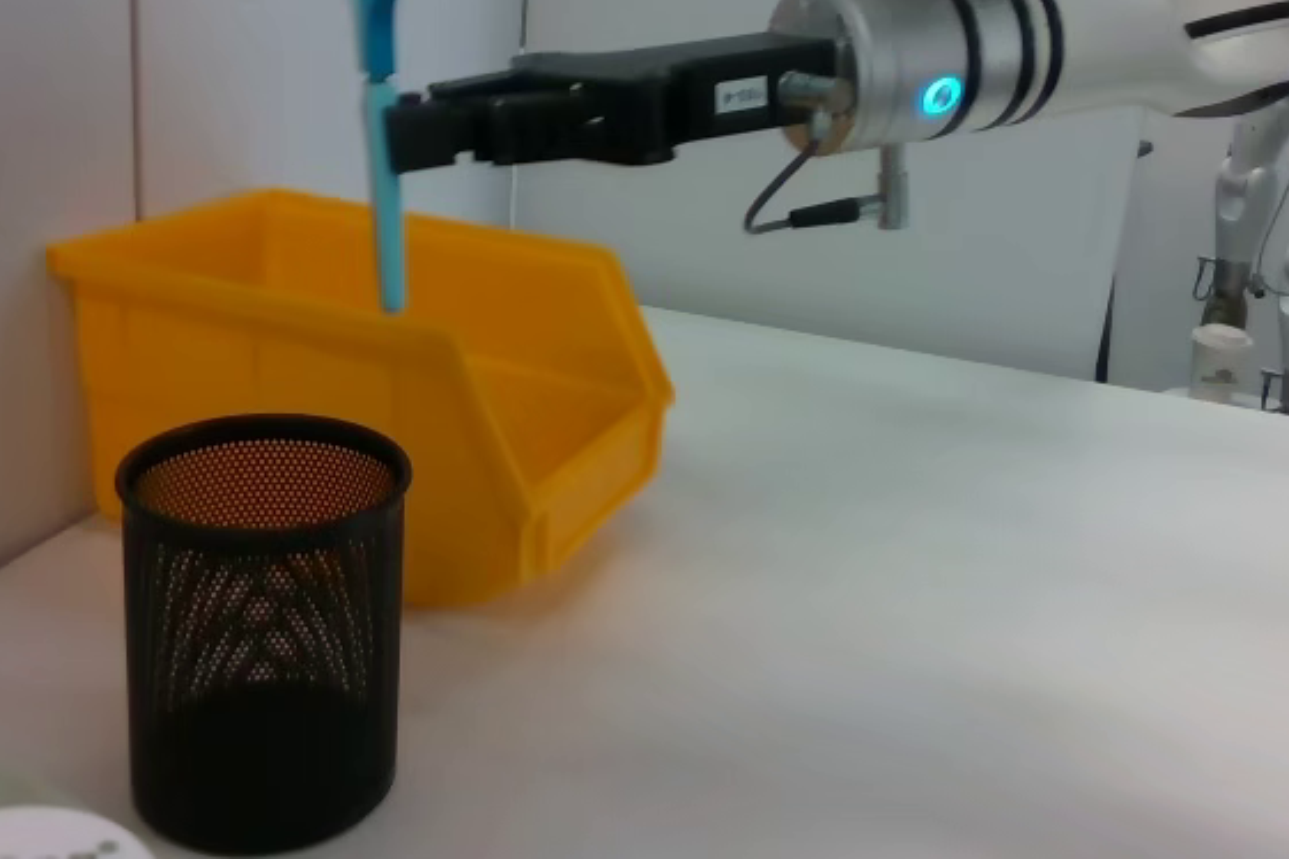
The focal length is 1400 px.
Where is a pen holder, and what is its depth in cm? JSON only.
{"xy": [263, 632], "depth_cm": 38.7}
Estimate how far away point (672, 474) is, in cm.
68.4
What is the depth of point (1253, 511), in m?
0.695
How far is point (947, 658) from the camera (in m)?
0.538
